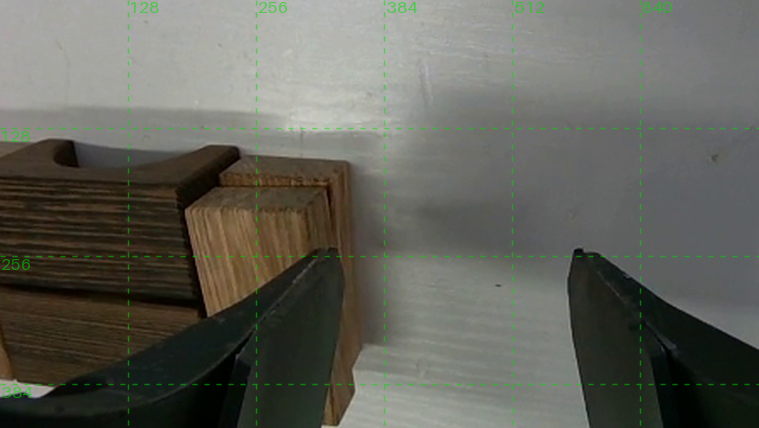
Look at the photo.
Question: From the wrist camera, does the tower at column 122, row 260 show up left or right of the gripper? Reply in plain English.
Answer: Left!

